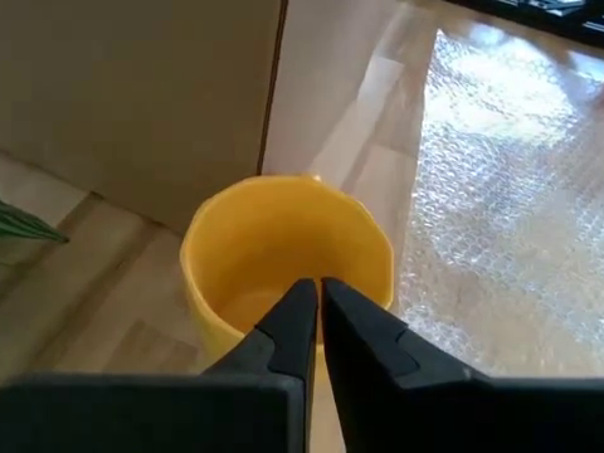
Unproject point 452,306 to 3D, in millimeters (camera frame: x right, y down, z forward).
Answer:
(103, 55, 286)

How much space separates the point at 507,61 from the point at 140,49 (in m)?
0.504

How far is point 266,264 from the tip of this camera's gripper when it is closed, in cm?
13.3

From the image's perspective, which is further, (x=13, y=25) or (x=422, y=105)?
(x=422, y=105)

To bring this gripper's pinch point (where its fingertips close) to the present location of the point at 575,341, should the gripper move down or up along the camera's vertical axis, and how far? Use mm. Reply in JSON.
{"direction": "down", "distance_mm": 57}

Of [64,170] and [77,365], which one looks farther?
[64,170]

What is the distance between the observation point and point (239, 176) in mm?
229

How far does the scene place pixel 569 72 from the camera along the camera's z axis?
544mm

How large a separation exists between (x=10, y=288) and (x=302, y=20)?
0.241m

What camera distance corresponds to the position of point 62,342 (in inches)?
9.25

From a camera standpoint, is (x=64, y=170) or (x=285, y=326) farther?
(x=64, y=170)

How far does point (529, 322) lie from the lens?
0.944ft

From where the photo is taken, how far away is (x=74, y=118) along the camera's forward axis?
0.811 ft

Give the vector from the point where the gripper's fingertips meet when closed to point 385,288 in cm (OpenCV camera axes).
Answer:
(3.4, 0.7, 7.3)

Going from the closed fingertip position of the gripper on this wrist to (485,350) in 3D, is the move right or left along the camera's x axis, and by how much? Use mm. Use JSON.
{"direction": "right", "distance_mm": 115}

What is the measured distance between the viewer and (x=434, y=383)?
58 mm

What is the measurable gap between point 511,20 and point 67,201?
650 millimetres

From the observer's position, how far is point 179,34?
175 mm

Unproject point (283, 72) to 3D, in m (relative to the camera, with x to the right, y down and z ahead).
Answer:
(-0.008, -0.069, 0.183)

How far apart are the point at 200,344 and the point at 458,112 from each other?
1.180ft

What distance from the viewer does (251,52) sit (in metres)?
0.170

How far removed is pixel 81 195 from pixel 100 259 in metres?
0.064

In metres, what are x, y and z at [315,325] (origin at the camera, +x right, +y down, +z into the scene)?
(0.003, 0.021, 0.087)

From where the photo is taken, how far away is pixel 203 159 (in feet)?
0.752

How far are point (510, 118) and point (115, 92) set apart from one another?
1.329 feet

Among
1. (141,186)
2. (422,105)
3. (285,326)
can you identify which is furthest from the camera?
(422,105)

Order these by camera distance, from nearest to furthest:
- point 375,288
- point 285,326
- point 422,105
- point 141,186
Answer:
1. point 285,326
2. point 375,288
3. point 141,186
4. point 422,105
